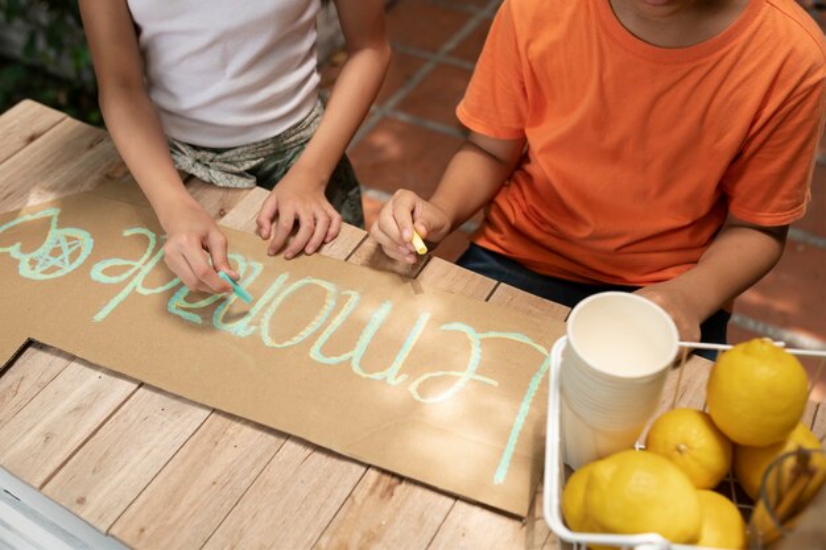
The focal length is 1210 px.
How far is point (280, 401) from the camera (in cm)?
98.9
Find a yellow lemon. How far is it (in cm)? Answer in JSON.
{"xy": [643, 497], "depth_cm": 79.9}
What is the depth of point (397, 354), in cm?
101.9
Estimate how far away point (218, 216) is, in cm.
116.5
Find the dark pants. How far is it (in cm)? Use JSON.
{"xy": [568, 288], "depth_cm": 123.5}
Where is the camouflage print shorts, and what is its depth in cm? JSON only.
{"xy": [271, 165], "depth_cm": 131.5}
